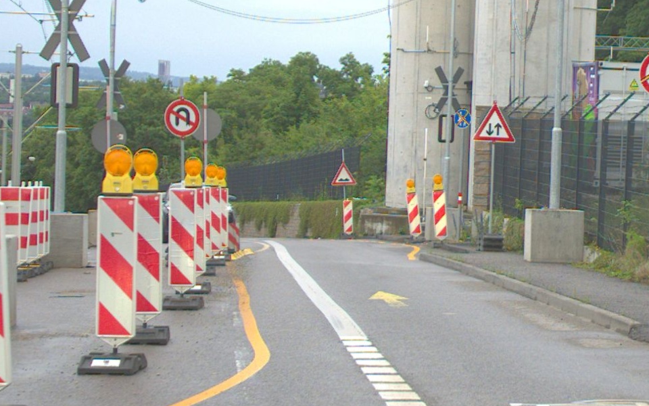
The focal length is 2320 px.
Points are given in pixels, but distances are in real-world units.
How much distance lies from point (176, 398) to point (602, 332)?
6669 mm

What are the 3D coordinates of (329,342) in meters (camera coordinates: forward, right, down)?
(19.72, 0.04, 1.17)

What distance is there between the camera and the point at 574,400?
1489 centimetres

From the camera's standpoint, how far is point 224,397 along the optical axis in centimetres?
1495

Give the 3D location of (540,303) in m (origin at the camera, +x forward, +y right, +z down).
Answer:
(25.40, 2.37, 1.10)

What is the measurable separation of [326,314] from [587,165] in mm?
17843

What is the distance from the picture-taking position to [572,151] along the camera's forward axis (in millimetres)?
42381

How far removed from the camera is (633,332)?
2059 centimetres

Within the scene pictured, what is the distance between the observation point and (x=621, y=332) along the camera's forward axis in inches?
790

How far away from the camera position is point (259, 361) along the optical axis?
59.2 ft

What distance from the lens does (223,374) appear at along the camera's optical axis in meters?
16.6

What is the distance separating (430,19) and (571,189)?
38.8 m

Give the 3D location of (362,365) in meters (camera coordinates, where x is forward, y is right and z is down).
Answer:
(17.56, 0.28, 1.22)

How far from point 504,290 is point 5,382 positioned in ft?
48.5

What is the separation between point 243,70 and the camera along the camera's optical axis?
37292mm

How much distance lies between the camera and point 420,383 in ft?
52.8
